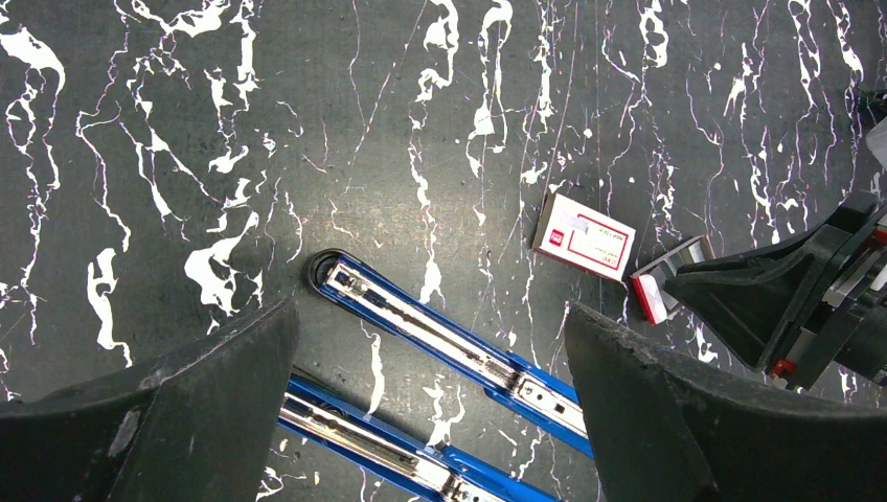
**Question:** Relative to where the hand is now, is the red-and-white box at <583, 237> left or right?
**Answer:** Right

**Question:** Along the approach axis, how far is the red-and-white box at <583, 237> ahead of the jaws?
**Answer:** 12.2 cm

